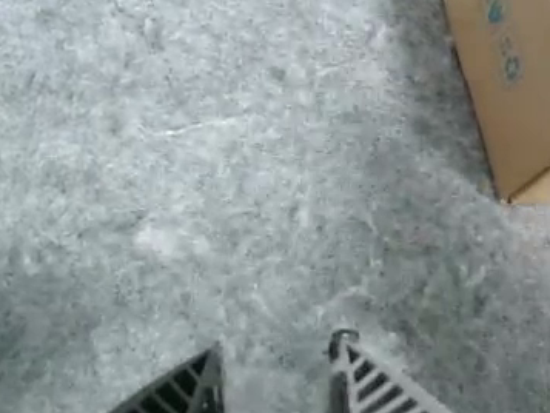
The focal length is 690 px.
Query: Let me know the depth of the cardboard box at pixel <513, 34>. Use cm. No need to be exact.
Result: About 24 centimetres
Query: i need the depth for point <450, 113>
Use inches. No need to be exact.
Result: About 10 inches
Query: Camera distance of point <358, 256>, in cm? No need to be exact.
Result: About 22 centimetres
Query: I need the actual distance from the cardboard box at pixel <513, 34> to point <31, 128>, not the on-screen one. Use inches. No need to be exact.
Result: About 6 inches
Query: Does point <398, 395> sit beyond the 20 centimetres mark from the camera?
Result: No
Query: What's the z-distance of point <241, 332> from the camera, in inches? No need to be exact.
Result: About 8 inches
